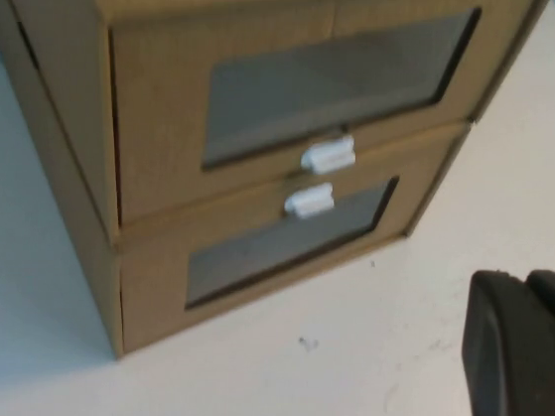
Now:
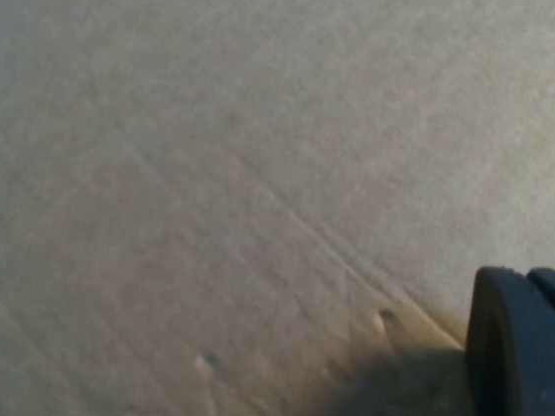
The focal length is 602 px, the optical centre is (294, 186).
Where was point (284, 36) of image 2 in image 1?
out of view
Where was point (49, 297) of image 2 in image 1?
out of view
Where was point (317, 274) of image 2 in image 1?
out of view
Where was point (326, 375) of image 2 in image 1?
out of view
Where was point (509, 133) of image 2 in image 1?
out of view
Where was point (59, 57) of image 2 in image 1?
out of view
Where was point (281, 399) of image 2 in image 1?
out of view
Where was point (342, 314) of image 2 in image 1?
out of view
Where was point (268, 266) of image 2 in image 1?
out of view
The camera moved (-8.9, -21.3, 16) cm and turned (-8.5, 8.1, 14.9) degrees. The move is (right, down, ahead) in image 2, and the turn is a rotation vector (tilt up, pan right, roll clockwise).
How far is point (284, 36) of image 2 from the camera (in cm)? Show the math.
In image 1: out of view, so can't triangulate
Estimated depth ≈ 14.3 cm
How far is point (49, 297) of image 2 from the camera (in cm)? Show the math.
In image 1: out of view, so can't triangulate
Estimated depth ≈ 9.9 cm
